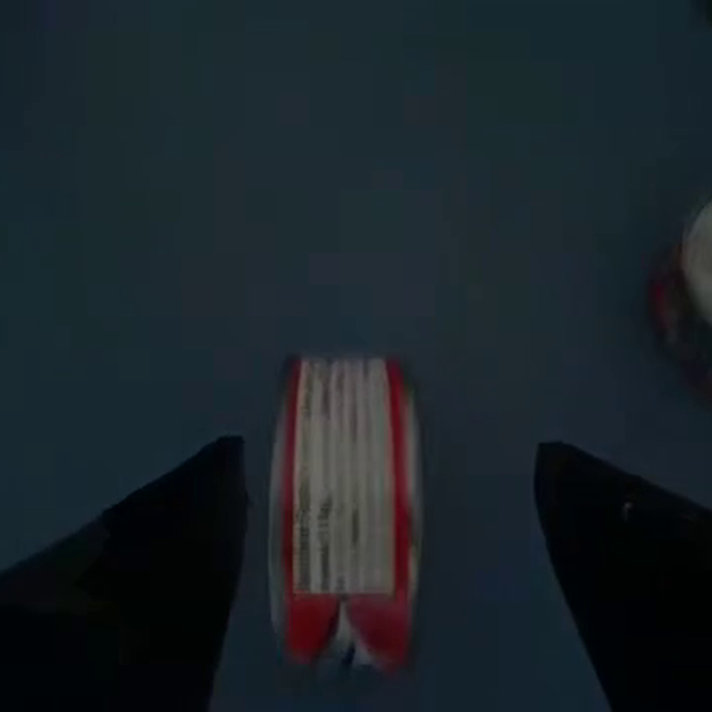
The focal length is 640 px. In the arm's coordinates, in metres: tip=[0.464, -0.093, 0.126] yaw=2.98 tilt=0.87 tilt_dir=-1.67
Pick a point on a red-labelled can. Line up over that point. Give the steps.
Red-labelled can: at (345, 503)
Where the gripper would land: (403, 530)
Offset right in the image ≈ -0.013 m
Offset up in the image ≈ 0.005 m
Image right, in the arm's axes = (cos(yaw), sin(yaw)) = (cos(2.98), sin(2.98)) = (-0.987, 0.161)
Image up, in the arm's axes = (-sin(yaw), cos(yaw)) = (-0.161, -0.987)
Move = offset right × image right + offset up × image up = -0.013 × (-0.987, 0.161) + 0.005 × (-0.161, -0.987) = (0.012, -0.007) m
Goal = tip + move = (0.464, -0.093) + (0.012, -0.007) = (0.476, -0.100) m
Distance to move = √(0.012² + (-0.007)²) = 0.014 m
Lined up before moving (within 0.02 m)? 0.014 < 0.02, so yes
